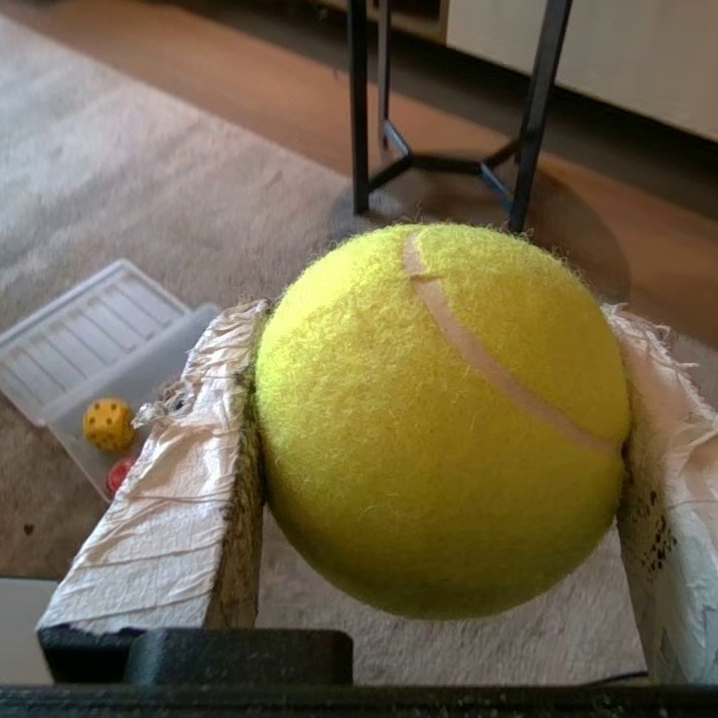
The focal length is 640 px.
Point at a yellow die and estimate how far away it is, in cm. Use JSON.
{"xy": [108, 417], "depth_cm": 82.4}
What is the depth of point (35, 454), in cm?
85.2
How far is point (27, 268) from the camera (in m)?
1.057
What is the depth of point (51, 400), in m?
0.900
